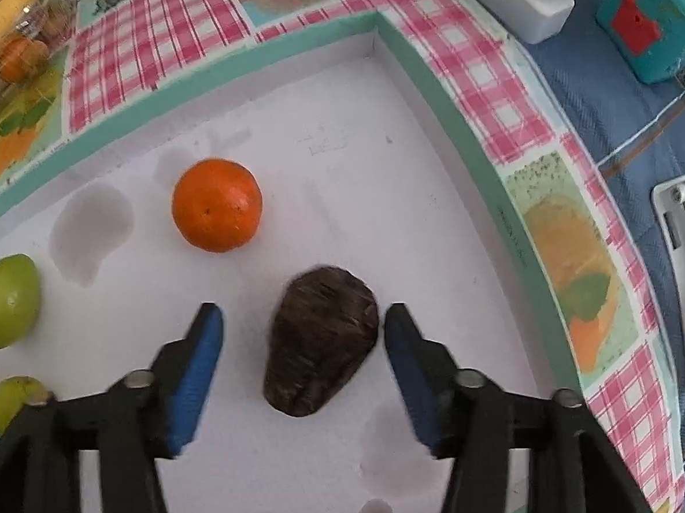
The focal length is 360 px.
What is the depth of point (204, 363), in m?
0.091
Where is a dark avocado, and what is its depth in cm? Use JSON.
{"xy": [320, 349], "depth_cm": 10.3}
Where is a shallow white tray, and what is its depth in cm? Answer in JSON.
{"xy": [418, 66], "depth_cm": 13.0}
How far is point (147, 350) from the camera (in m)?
0.137
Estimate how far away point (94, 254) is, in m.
0.152
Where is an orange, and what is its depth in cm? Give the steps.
Position in the image: (217, 205)
Edges: (207, 251), (226, 158)
Span in the image = sqrt((226 - 207)^2 + (251 - 158)^2) = 95 px
True span ≈ 3.5 cm
Distance = focal length * true span / span in the image = 360 * 3.5 / 95 = 13.3 cm
